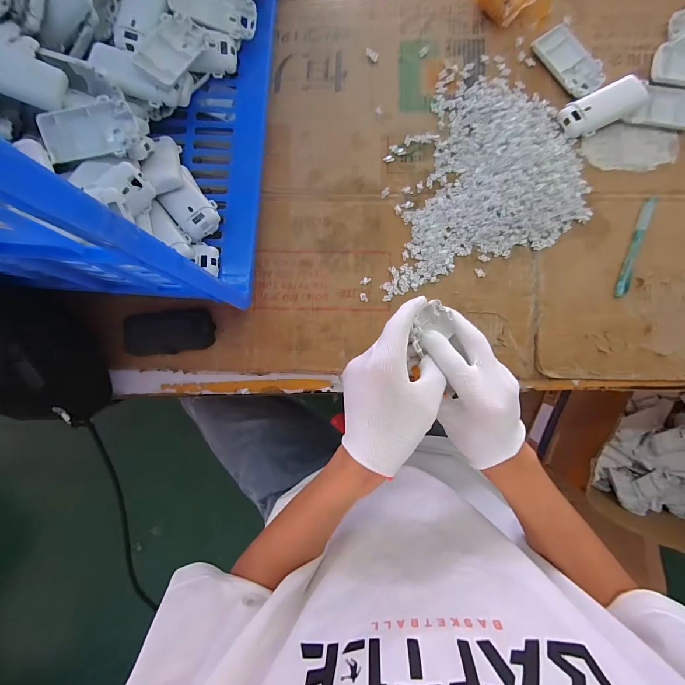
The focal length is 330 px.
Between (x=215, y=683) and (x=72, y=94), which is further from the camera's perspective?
(x=72, y=94)

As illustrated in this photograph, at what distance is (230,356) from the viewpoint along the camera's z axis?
423mm

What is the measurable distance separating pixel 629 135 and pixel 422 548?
0.547 metres

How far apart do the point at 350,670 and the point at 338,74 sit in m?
0.610

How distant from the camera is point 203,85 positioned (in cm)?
40.8

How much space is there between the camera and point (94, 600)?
1271 millimetres

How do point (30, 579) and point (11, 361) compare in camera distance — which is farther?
point (30, 579)

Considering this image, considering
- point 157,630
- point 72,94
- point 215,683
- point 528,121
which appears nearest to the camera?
point 215,683

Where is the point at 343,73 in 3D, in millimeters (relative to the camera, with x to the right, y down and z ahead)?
(2, -358, 435)

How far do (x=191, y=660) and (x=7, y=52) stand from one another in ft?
1.817

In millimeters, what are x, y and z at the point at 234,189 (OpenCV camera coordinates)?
(-132, -186, 397)

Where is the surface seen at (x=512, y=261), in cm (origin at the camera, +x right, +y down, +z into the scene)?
(21.4, -10.2, 41.1)

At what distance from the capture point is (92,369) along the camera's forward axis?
0.402 metres

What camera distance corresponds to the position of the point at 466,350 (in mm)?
298

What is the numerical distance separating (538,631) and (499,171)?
0.443m

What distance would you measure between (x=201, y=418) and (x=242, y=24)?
0.564 meters

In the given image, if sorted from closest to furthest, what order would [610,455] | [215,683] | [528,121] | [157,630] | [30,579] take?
[215,683], [157,630], [528,121], [610,455], [30,579]

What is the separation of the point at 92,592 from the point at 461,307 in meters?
1.755

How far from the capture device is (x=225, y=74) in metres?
0.407

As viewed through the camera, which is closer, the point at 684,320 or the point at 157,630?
the point at 157,630

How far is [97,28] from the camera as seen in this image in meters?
0.373

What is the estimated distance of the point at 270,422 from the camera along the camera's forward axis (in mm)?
529

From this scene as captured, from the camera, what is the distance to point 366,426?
25.8 centimetres
